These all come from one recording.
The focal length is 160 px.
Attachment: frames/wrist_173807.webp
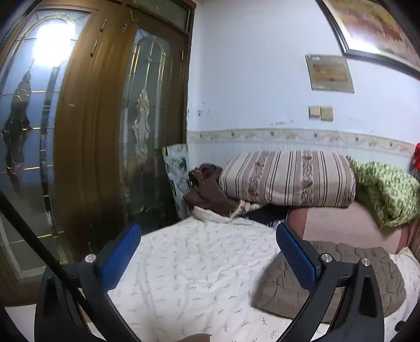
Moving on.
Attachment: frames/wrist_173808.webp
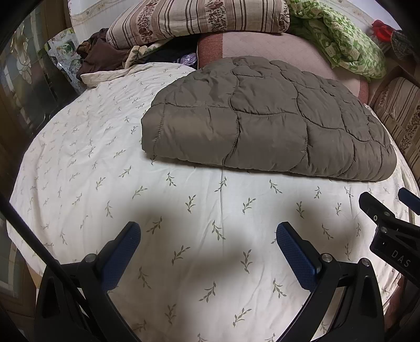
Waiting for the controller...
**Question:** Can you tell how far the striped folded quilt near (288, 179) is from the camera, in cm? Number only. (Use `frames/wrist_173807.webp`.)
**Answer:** 73.9

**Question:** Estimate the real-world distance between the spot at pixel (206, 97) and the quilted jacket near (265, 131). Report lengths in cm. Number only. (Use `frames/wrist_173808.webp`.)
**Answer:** 9.3

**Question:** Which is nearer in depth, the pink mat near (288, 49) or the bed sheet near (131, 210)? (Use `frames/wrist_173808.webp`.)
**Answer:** bed sheet

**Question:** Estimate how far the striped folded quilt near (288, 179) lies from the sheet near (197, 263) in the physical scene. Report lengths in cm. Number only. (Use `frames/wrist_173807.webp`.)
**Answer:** 57.5

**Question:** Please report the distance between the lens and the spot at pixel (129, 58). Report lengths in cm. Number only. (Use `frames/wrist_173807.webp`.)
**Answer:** 76.4

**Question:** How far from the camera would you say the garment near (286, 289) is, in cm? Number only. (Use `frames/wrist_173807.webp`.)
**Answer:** 29.2

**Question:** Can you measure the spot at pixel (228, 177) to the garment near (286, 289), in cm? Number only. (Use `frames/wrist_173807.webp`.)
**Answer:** 69.2

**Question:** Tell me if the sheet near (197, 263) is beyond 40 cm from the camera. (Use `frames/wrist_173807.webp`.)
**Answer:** Yes.

